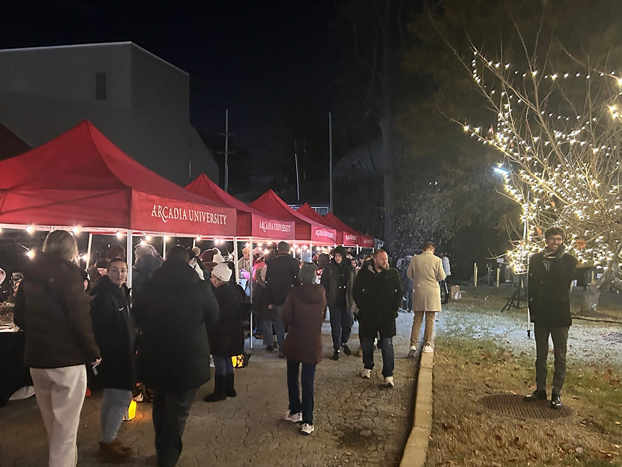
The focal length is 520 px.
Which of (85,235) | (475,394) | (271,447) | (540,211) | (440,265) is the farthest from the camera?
(85,235)

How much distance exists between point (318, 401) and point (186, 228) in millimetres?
2655

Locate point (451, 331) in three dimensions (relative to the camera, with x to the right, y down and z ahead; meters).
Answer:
(3.17, 2.23, 11.92)

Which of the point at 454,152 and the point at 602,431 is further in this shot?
the point at 454,152

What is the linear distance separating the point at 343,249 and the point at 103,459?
652cm

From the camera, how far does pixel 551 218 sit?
539 inches

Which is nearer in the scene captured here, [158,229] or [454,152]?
[158,229]

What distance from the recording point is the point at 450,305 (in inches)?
698

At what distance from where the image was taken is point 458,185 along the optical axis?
2110 centimetres

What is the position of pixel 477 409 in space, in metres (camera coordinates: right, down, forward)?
(1.91, 2.03, 6.03)

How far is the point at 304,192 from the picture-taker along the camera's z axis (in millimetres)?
55009

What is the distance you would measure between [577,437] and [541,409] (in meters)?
0.92

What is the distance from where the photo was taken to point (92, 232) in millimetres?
10005

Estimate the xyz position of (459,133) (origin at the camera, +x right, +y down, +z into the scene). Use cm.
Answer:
(530, -355, 1925)

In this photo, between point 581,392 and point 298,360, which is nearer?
point 298,360

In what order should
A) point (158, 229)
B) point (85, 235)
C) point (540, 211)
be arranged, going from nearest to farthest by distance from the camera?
point (158, 229) < point (540, 211) < point (85, 235)

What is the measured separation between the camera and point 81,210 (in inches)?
212

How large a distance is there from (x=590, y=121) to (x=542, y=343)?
13.2ft

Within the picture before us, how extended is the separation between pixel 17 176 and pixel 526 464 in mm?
5910

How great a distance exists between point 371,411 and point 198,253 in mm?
4697

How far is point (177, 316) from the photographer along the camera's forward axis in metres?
3.91

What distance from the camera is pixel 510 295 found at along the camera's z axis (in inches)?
912

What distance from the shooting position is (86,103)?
21836mm
